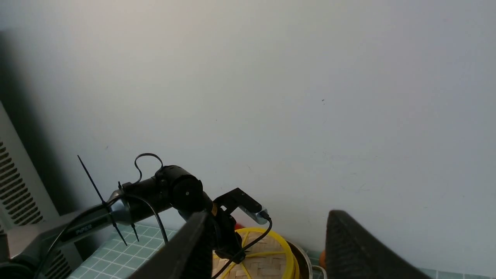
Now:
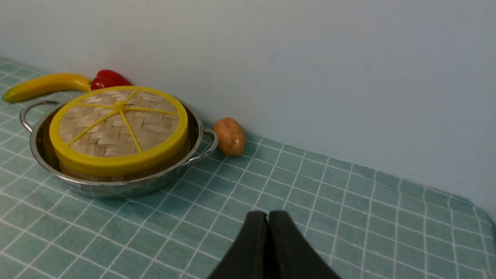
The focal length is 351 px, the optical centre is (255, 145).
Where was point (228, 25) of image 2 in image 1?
[309, 171]
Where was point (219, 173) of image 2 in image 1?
out of view
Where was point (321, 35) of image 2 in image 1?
[388, 165]
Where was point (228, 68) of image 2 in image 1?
[316, 202]
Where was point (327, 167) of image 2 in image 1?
out of view
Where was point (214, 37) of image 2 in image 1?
[299, 181]
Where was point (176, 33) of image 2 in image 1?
[269, 183]
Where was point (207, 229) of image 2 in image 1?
out of view
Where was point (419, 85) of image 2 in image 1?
out of view
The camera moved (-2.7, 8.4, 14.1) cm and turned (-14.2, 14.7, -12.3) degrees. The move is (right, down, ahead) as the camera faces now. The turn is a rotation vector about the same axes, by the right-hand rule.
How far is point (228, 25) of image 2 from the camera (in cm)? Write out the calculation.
In image 1: (309, 171)
Lens distortion: small
With the camera's turn undone = (309, 171) rotated by (14.2, -14.7, 12.3) degrees = (221, 85)
Disparity in y = 85 − 25 = 60 px
Pixels from centre = 85 − 145 = -60 px
Depth = (focal length × move down − pixels from centre × move ahead) / disparity = (351 × 8.4 − (-60) × 14.1) / 60 = (2948.4 − (-846)) / 60 = 3794.4 / 60 = 63.2 cm
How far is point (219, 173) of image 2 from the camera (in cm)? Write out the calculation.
In image 1: out of view, so can't triangulate
Estimated depth ≈ 65.7 cm
